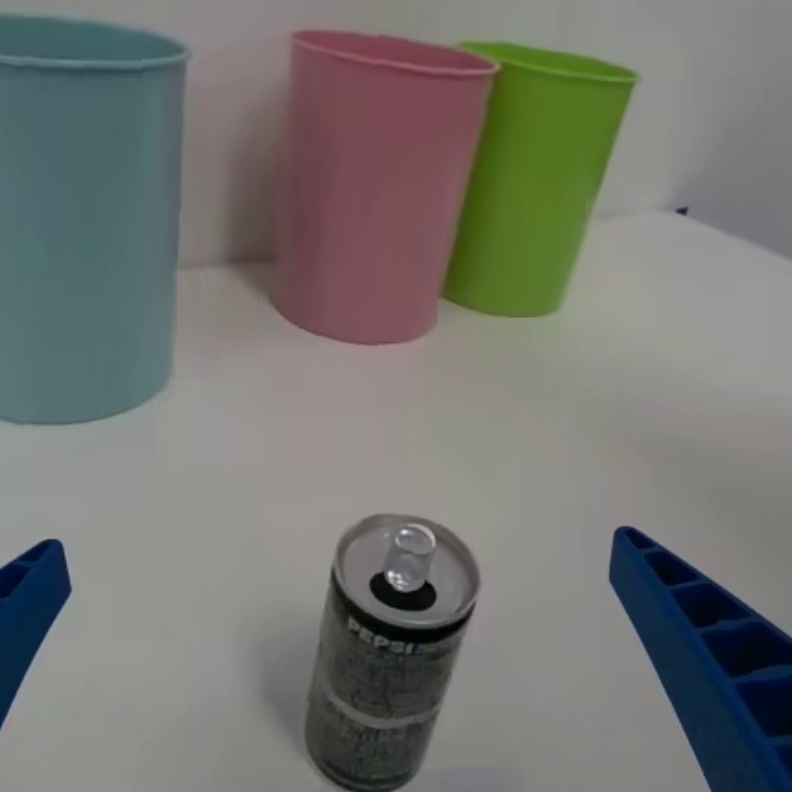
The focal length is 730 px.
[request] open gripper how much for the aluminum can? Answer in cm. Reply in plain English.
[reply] I'd say 4.9 cm.
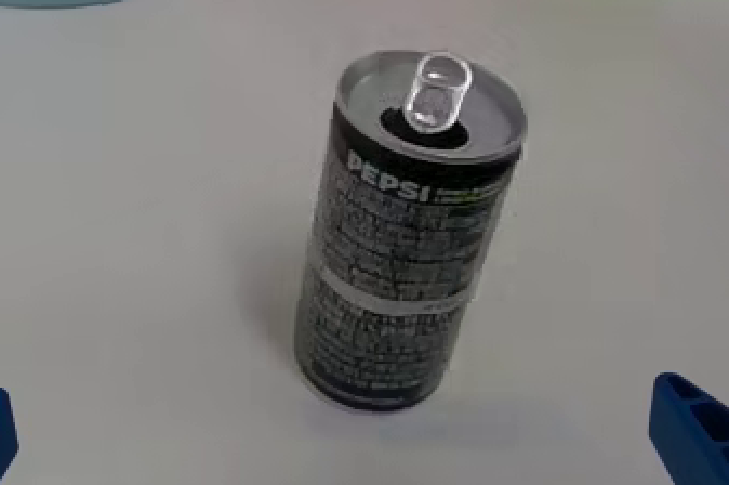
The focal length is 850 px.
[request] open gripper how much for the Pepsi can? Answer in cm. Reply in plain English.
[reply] I'd say 5.0 cm.
